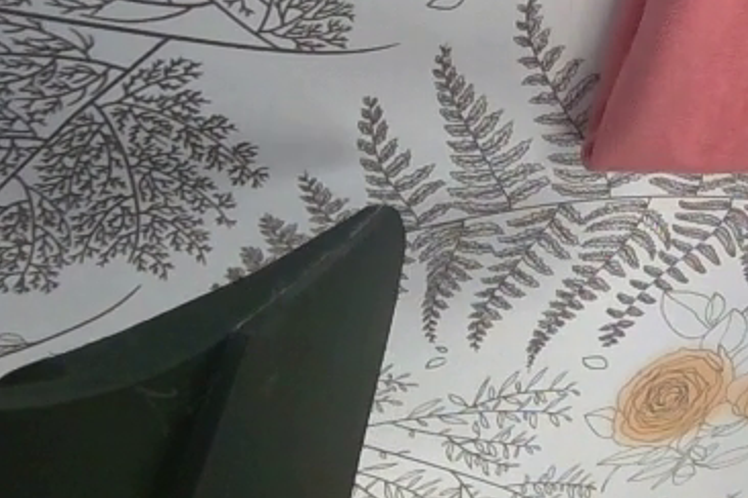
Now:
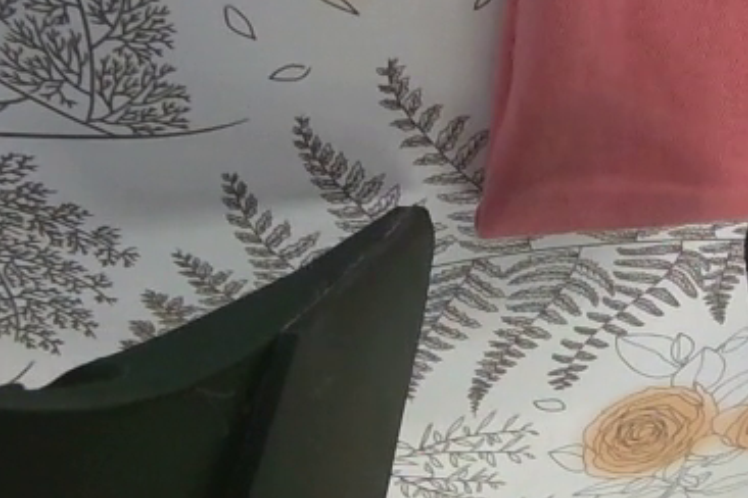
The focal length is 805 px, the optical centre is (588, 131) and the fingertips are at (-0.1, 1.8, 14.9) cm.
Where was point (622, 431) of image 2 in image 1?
[651, 395]
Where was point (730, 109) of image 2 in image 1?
out of view
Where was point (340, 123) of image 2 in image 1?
[476, 55]
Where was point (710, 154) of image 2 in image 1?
out of view
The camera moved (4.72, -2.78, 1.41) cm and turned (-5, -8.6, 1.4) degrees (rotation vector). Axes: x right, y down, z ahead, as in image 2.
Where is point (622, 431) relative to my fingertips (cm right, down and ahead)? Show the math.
Match in image 1: (651, 395)
Lens distortion: small
Corrected for the turn = (651, 395) rotated by (5, 8.6, -1.4) degrees = (778, 321)
Parallax in x = 778 − 622 = 156 px
Pixels from centre = 778 − 588 = 190 px
Depth = (focal length × move right − pixels from centre × move ahead) ÷ parallax = (805 × 4.72 − 190 × 1.41) ÷ 156 = (3799.6 − 267.9) ÷ 156 = 3531.7 ÷ 156 = 22.6 cm
Right of the camera = (x − centre x) × depth ÷ focal length = (622 − 588) × 22.6 ÷ 805 = 1.0 cm
Down from the camera = (y − centre y) × depth ÷ focal length = (431 − 131) × 22.6 ÷ 805 = 8.4 cm
Offset = (right, down, depth) − fingertips = (1.0, 8.4, 22.6) − (-0.1, 1.8, 14.9) = (1.1, 6.6, 7.7) cm
Between the fingers? no
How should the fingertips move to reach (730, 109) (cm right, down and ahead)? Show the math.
Match in image 1: out of view, so can't triangulate
Estimated depth ≈ 15.3 cm
Right of the camera = (x − centre x) × depth ÷ focal length = (730 − 588) × 15.3 ÷ 805 = 2.7 cm
Down from the camera = (y − centre y) × depth ÷ focal length = (109 − 131) × 15.3 ÷ 805 = -0.4 cm
Offset = (right, down, depth) − fingertips = (2.7, -0.4, 15.3) − (-0.1, 1.8, 14.9) = (2.8, -2.2, 0.4) cm
Between the fingers? no
